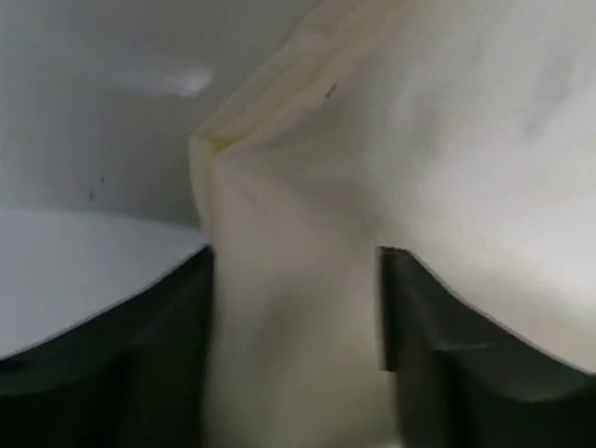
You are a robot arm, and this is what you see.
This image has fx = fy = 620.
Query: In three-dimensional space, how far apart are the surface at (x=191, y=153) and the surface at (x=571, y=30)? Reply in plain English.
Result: Straight-line distance, the surface at (x=191, y=153) to the surface at (x=571, y=30): 93 mm.
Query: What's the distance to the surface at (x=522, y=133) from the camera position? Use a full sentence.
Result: The range from the camera to the surface at (x=522, y=133) is 159 mm.
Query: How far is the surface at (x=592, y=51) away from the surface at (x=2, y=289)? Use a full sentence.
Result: The vector from the surface at (x=592, y=51) to the surface at (x=2, y=289) has a length of 154 mm.
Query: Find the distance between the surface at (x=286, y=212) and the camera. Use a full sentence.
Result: In camera coordinates, the surface at (x=286, y=212) has a depth of 147 mm.
